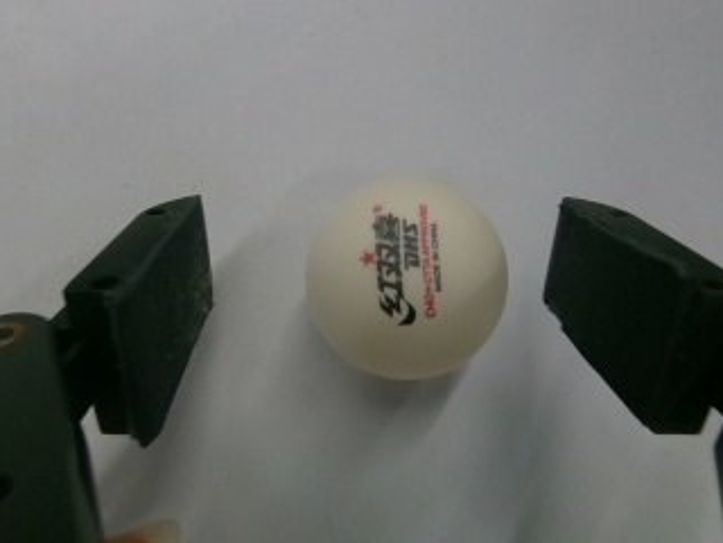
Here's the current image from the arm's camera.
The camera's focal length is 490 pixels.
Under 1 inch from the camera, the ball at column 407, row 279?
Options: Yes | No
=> No
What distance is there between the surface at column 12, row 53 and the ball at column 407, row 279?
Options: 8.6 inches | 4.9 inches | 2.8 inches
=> 4.9 inches
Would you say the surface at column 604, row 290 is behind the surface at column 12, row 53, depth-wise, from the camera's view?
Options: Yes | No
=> No
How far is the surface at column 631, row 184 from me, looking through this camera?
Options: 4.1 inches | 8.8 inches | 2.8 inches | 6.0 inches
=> 6.0 inches
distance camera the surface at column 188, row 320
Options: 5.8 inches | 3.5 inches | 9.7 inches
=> 3.5 inches
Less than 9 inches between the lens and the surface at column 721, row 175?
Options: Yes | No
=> Yes
